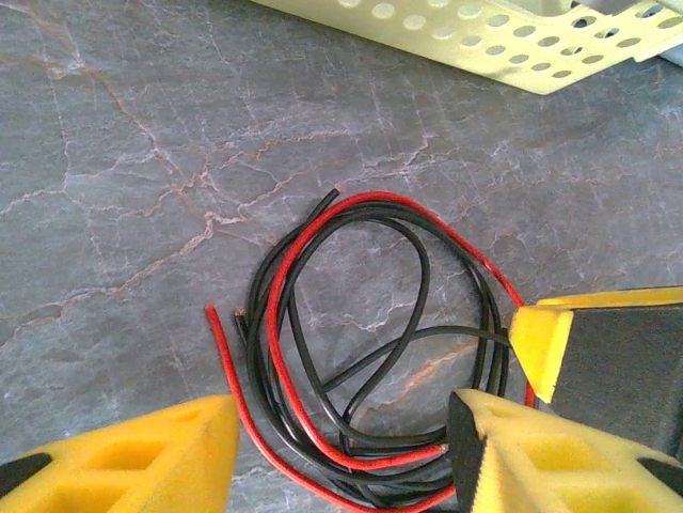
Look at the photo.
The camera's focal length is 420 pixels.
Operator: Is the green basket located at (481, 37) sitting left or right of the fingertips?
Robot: Right.
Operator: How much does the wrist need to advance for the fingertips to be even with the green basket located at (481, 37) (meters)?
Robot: 0.131 m.
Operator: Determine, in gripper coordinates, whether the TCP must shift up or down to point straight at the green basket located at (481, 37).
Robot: Up.
